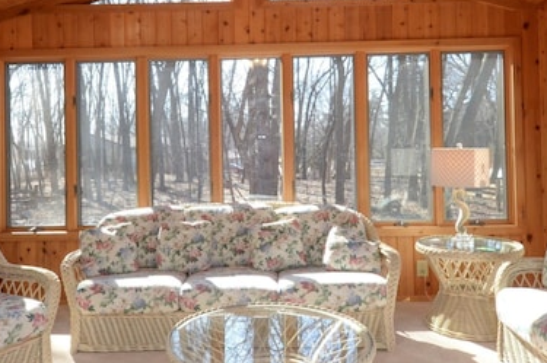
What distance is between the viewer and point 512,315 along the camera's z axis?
9.81 ft

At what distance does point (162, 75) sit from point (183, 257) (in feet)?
5.28

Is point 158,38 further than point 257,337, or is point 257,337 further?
point 158,38

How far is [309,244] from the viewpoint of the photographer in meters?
3.89

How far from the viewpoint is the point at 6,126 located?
440 cm

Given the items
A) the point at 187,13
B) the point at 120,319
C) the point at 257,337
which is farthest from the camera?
the point at 187,13

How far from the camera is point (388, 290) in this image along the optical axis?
345 cm

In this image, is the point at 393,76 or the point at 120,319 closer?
the point at 120,319

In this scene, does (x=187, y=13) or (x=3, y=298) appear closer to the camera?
(x=3, y=298)

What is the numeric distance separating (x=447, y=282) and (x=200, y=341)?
6.72 ft

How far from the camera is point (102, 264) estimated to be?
3.57 m

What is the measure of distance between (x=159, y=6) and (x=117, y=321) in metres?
2.56

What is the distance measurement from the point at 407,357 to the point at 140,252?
1899 millimetres

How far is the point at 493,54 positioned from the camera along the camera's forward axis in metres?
4.47

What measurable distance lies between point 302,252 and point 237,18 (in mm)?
2037

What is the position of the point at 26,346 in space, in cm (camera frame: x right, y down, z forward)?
(-136, 90, 291)

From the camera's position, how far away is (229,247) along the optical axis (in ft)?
12.9

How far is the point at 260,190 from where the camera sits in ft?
14.8

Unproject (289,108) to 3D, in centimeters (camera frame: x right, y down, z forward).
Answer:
(13, -62, 444)

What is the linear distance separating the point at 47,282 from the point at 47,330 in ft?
0.91

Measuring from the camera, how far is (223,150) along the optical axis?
448cm

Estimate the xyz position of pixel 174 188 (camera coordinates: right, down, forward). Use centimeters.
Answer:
(-85, 6, 447)

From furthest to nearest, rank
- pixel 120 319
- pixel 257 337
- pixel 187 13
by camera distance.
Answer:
1. pixel 187 13
2. pixel 120 319
3. pixel 257 337
